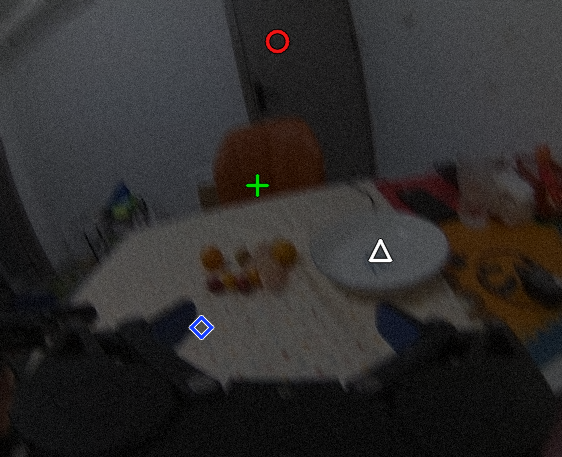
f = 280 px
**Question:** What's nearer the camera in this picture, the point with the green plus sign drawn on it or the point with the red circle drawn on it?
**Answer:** the point with the green plus sign drawn on it

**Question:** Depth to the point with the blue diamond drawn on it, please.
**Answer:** approx. 1.2 feet

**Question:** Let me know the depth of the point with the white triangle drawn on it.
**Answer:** approx. 1.4 feet

